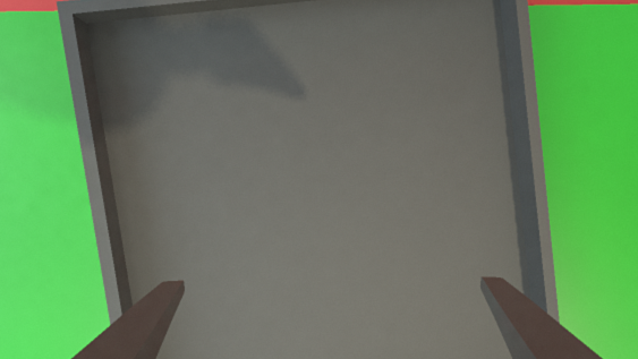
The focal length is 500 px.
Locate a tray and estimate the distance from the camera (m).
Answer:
(315, 179), 0.275 m

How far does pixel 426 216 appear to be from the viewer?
11.07 inches

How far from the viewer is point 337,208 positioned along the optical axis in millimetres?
277

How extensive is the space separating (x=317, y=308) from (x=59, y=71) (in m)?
0.187

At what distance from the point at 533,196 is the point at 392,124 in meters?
0.086

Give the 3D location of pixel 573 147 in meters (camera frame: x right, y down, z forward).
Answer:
(0.149, -0.019, 0.289)

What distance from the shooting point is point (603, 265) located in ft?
0.964

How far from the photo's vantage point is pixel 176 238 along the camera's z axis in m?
0.271

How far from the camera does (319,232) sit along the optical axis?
0.277m

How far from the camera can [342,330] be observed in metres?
0.280

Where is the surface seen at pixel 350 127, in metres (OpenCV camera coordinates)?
(0.018, -0.029, 0.276)

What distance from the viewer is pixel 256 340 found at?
277mm

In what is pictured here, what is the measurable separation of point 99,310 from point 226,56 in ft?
0.504

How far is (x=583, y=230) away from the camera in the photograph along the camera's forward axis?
0.958 feet

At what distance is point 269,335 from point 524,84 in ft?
0.639
